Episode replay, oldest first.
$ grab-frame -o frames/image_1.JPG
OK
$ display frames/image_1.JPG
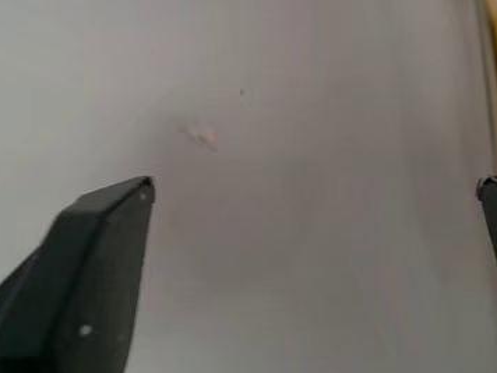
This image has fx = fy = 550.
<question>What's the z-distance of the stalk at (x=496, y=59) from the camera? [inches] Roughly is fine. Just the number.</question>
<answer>5</answer>
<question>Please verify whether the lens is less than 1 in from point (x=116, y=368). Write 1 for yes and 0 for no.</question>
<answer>0</answer>
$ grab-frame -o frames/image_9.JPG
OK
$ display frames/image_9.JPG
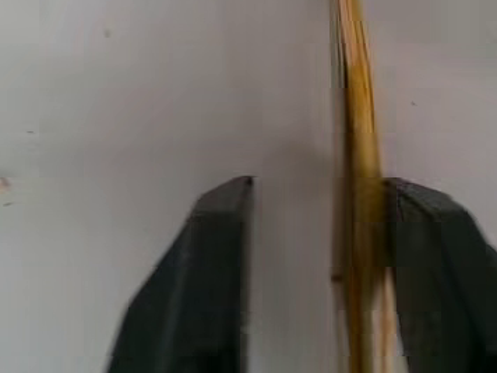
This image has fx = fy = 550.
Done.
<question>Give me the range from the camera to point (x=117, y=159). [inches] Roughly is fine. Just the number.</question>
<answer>4</answer>
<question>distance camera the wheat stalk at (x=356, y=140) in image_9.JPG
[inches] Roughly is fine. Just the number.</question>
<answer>4</answer>
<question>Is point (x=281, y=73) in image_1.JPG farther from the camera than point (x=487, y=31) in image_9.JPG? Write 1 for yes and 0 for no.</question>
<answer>1</answer>
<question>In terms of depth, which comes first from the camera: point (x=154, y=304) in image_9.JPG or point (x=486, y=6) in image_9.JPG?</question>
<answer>point (x=154, y=304) in image_9.JPG</answer>
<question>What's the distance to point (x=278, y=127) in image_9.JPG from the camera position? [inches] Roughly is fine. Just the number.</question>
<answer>4</answer>
